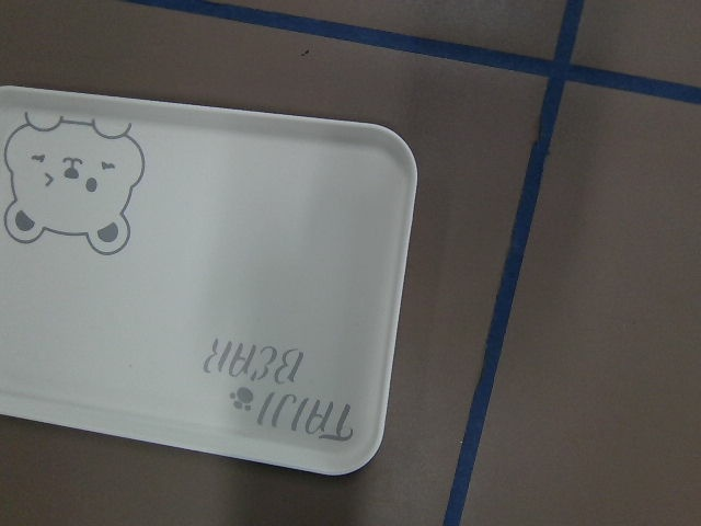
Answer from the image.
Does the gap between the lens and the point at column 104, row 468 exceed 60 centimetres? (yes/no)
no
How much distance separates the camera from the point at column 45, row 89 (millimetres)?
348 millimetres
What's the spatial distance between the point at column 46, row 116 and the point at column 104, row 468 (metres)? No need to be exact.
0.25 metres
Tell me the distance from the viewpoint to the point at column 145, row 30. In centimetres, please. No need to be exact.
34 centimetres
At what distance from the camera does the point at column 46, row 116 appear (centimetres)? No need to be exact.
35 centimetres
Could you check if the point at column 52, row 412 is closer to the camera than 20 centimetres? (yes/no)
no
